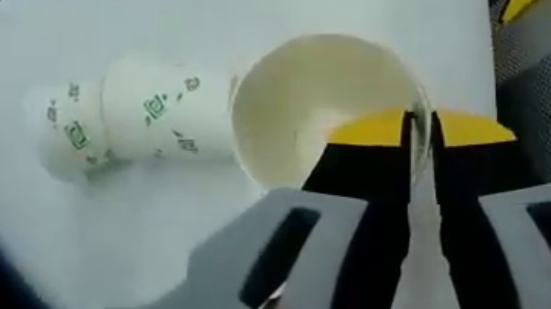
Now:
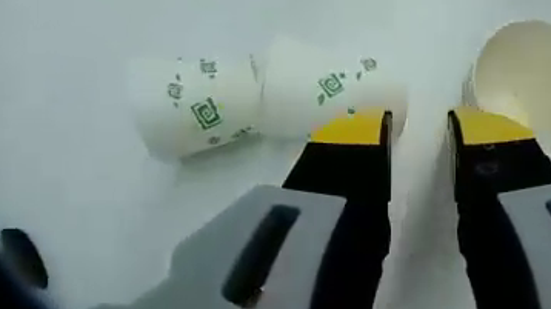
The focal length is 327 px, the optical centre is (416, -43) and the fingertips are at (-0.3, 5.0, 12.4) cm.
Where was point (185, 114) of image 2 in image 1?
[62, 136]
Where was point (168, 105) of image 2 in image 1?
[50, 127]
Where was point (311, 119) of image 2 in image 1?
[146, 140]
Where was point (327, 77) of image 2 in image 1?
[151, 99]
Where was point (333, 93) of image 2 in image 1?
[157, 114]
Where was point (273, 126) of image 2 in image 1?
[119, 147]
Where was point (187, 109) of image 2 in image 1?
[62, 131]
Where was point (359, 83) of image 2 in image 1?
[180, 104]
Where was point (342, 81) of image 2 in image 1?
[164, 102]
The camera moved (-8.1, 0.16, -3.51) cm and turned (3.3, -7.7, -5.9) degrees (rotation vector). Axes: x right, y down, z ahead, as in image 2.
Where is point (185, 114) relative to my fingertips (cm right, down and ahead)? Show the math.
Match in image 1: (62, 136)
Lens distortion: too large to triangulate
Estimated depth ≈ 13.6 cm
Right of the camera ≈ -13.3 cm
Down from the camera ≈ 9.0 cm
Offset = (right, down, depth) − fingertips = (-13.3, 9.0, 13.6) − (-0.3, 5.0, 12.4) = (-13.0, 4.0, 1.2) cm
Between the fingers? no
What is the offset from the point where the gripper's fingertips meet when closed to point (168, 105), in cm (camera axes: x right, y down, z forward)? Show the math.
Match in image 1: (50, 127)
Lens distortion: too large to triangulate
Estimated depth ≈ 13.2 cm
Right of the camera ≈ -14.2 cm
Down from the camera ≈ 8.5 cm
Offset = (right, down, depth) − fingertips = (-14.2, 8.5, 13.2) − (-0.3, 5.0, 12.4) = (-13.9, 3.5, 0.8) cm
Between the fingers? no
